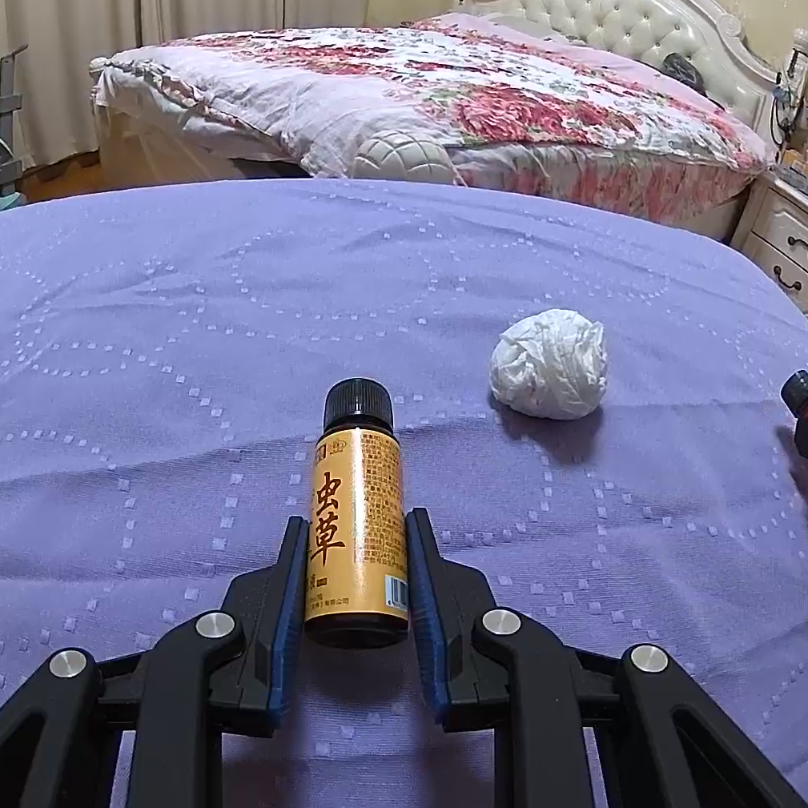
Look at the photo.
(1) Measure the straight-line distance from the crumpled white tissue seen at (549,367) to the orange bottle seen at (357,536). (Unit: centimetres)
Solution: about 9.2 cm
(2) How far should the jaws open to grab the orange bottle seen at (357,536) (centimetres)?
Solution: about 2.2 cm
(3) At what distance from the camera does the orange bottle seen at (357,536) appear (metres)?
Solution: about 0.105 m
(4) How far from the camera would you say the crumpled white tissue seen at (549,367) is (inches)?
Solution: about 6.1 in
